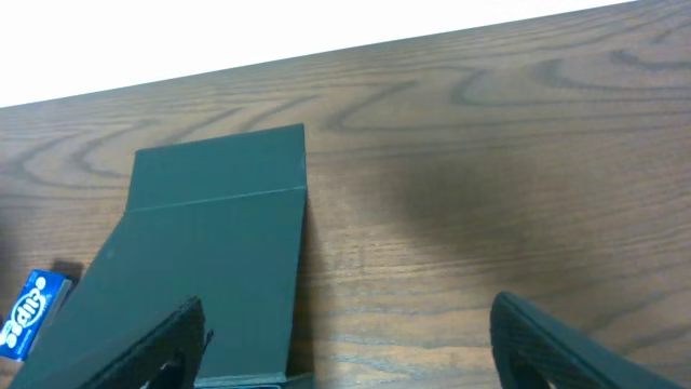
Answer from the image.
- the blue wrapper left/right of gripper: left
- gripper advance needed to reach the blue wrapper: 19.0 centimeters
